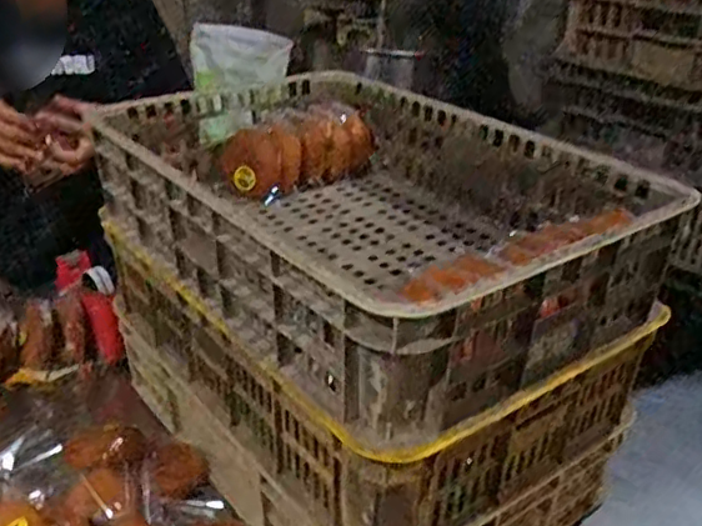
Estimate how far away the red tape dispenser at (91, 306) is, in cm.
111.4
